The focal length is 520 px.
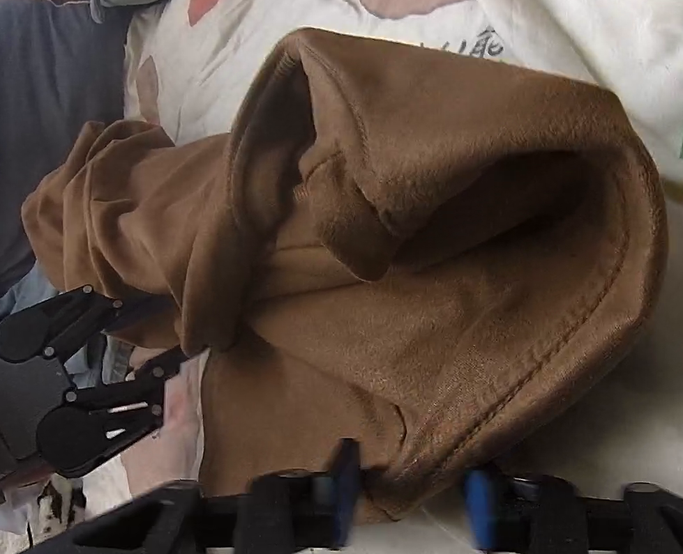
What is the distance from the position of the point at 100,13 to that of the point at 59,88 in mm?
125

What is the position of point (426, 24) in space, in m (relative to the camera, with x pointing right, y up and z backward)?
(0.041, 0.137, -0.253)

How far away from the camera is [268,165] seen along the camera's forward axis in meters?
0.180

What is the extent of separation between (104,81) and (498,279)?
77.4 cm

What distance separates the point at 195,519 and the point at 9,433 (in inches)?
9.14

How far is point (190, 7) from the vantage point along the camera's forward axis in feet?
1.840

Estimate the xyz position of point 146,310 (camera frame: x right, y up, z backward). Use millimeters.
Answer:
(-120, -18, -303)

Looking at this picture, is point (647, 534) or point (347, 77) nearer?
point (647, 534)

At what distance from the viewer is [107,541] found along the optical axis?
6.9cm

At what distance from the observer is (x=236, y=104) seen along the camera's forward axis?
0.466m

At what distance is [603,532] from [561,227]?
0.067 m

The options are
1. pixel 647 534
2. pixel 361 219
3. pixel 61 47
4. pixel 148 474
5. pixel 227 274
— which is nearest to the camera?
pixel 647 534

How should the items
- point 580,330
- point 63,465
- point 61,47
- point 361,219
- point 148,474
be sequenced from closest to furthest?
1. point 580,330
2. point 361,219
3. point 63,465
4. point 148,474
5. point 61,47

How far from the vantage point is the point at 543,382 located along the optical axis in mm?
96

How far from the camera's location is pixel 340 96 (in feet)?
0.396

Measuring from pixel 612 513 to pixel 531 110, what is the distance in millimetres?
75

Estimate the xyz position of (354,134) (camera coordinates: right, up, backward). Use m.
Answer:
(0.002, 0.032, -0.114)

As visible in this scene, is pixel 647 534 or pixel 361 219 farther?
pixel 361 219

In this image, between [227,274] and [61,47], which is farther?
[61,47]

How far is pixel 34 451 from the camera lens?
241 millimetres

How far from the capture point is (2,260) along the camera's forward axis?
2.079ft

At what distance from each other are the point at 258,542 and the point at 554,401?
6.4 cm

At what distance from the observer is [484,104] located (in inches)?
3.89
